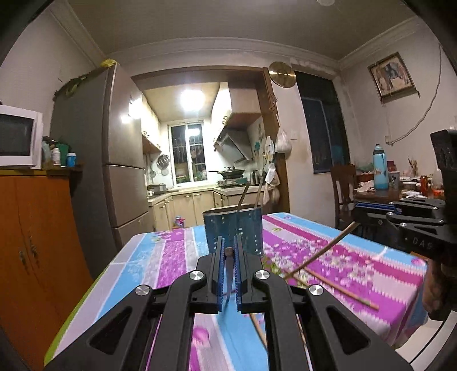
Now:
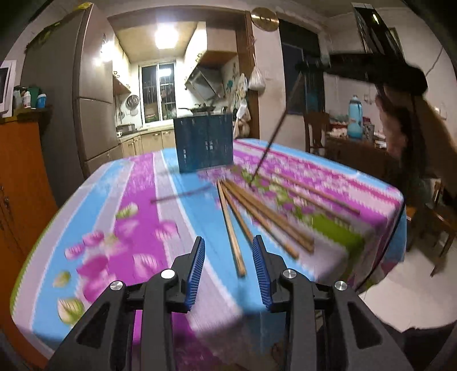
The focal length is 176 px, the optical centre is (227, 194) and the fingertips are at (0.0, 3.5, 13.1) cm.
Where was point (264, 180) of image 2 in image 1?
[292, 278]
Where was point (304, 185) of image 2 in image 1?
[330, 282]
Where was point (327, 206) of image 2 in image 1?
[348, 307]
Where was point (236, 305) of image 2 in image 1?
out of view
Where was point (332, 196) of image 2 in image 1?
[356, 292]
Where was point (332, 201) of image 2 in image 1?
[354, 300]
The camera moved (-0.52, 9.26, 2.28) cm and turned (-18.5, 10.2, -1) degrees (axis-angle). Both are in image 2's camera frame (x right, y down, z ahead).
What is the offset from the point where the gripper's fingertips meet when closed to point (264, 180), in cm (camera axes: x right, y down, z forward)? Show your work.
Same point in image 1: (292, 278)
Lens distortion: too large to triangulate
Depth ≈ 35.7 cm
Right of the camera = (x - centre x) · depth / focal length = (264 - 227) · 35.7 / 176 = 7.5 cm
Down from the camera = (y - centre y) · depth / focal length = (180 - 194) · 35.7 / 176 = -2.8 cm
From the fingertips = (right, down, depth) - fingertips = (7.5, -2.8, 35.7) - (0.0, 3.5, 13.1) = (7.5, -6.3, 22.6) cm
Would closing now pinch that exact spot? no
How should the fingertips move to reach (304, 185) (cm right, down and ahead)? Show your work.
Same point in image 1: (330, 282)
Lens distortion: too large to triangulate
Depth ≈ 32.4 cm
Right of the camera ≈ 15.1 cm
Down from the camera ≈ -1.8 cm
From the fingertips = (right, down, depth) - fingertips = (15.1, -1.8, 32.4) - (0.0, 3.5, 13.1) = (15.1, -5.3, 19.3) cm
Would closing now pinch that exact spot? no
